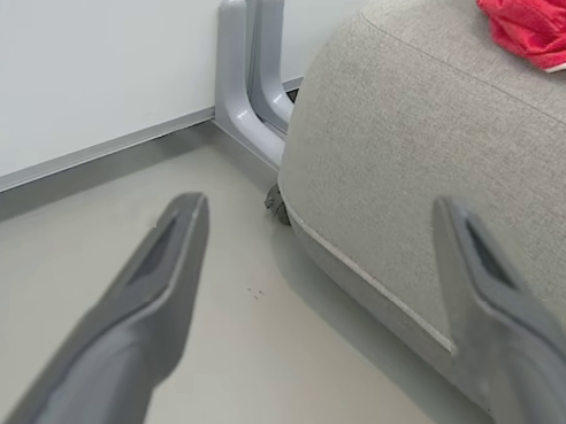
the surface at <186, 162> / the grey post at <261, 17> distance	9 inches.
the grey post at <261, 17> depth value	29 inches.
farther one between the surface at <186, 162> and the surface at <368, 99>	The surface at <186, 162>.
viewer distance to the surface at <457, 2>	18 inches.
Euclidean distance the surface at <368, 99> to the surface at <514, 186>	6 inches.
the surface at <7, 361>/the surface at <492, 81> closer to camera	The surface at <492, 81>.
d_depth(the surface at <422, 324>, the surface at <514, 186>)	4 inches.
